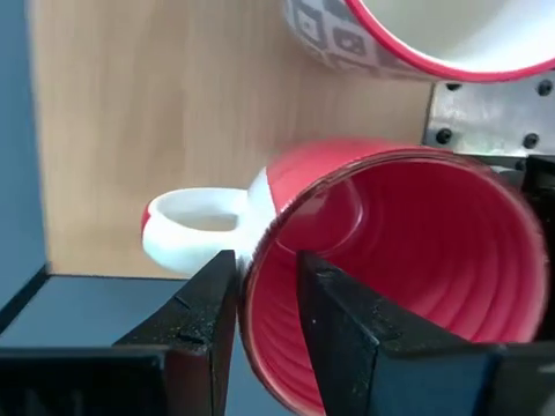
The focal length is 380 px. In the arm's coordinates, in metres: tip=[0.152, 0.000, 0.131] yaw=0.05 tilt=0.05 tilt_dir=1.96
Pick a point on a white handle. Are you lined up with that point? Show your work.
White handle: pixel (179, 246)
Going straight down, the gripper lands at: (261, 187)
Gap right in the picture ≈ -0.030 m
Gap up in the picture ≈ 0.000 m
Picture right, in the arm's axes = (cos(yaw), sin(yaw)) = (cos(0.05), sin(0.05)) = (0.999, 0.050)
Picture up, in the arm's axes = (-sin(yaw), cos(yaw)) = (-0.050, 0.999)
Move = gap right * picture right + gap up * picture up = -0.030 * (0.999, 0.050) + 0.000 * (-0.050, 0.999) = (-0.030, -0.002) m
Target = tip + move = (0.152, 0.000) + (-0.030, -0.002) = (0.122, -0.002) m
Distance to move = sqrt((-0.030)^2 + (-0.002)^2) = 0.030 m
Lined up (within 0.02 m)? 0.030 >= 0.02, so no
